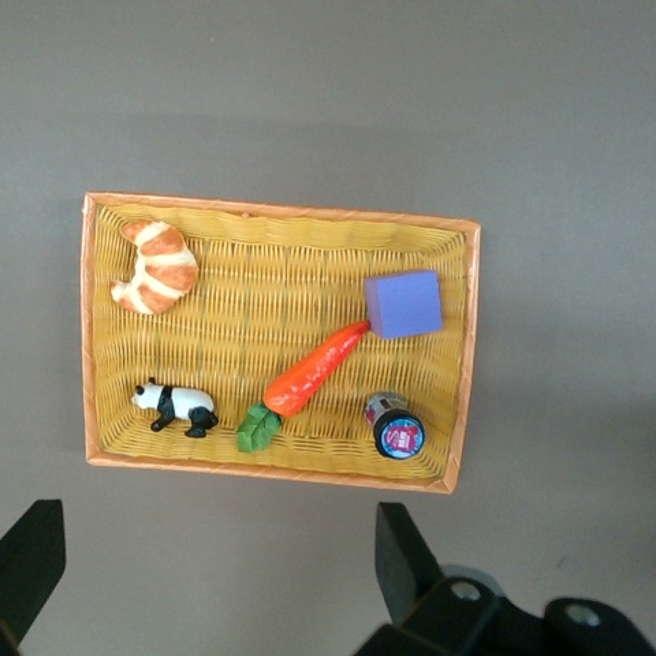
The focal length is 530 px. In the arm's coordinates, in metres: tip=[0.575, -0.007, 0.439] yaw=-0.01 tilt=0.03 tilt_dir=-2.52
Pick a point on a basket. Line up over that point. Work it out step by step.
Basket: at (283, 269)
Going straight down, the gripper lands at: (255, 346)
Error right in the image ≈ 0.032 m
Error up in the image ≈ 0.085 m
Image right, in the arm's axes = (cos(yaw), sin(yaw)) = (cos(-0.01), sin(-0.01)) = (1.000, -0.010)
Image up, in the arm's axes = (-sin(yaw), cos(yaw)) = (0.010, 1.000)
Move = error right * image right + error up * image up = 0.032 * (1.000, -0.010) + 0.085 * (0.010, 1.000) = (0.033, 0.085) m
Goal = tip + move = (0.575, -0.007) + (0.033, 0.085) = (0.608, 0.078) m
Distance to move = sqrt(0.033^2 + 0.085^2) = 0.091 m
Lined up to begin with (within 0.02 m)? 0.091 >= 0.02, so no
